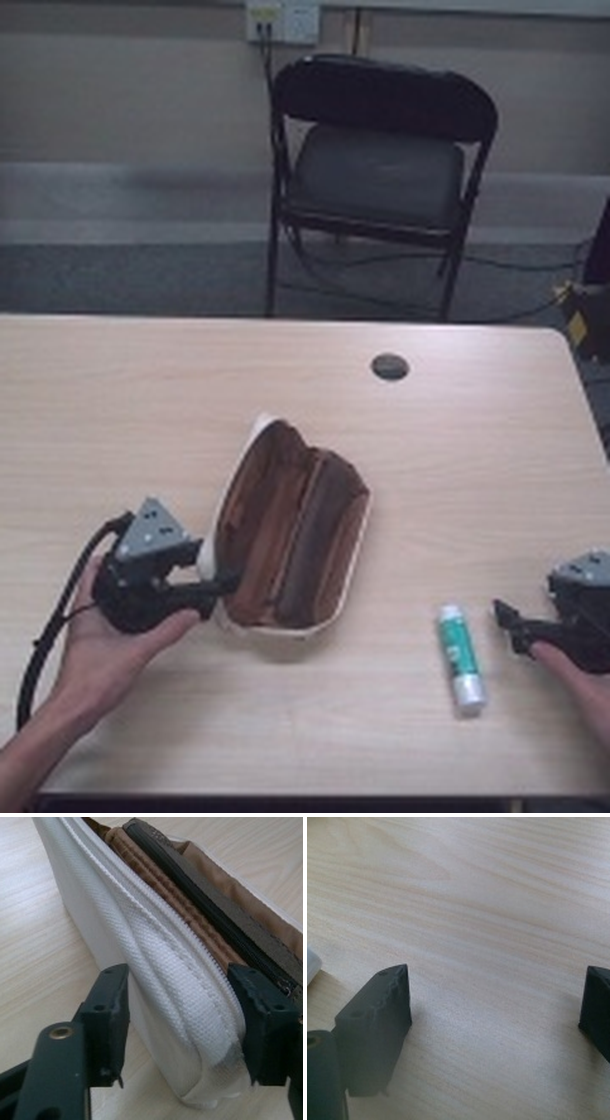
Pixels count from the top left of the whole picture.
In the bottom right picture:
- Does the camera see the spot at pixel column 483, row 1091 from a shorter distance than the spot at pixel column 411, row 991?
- Yep
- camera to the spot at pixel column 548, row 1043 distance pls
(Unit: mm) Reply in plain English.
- 102 mm.
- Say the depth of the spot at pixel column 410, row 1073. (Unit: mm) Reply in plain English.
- Close to 99 mm.
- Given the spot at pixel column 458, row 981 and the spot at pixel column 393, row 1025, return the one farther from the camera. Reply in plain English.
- My answer is the spot at pixel column 458, row 981.
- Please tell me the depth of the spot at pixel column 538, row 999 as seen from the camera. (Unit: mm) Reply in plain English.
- About 111 mm from the camera.
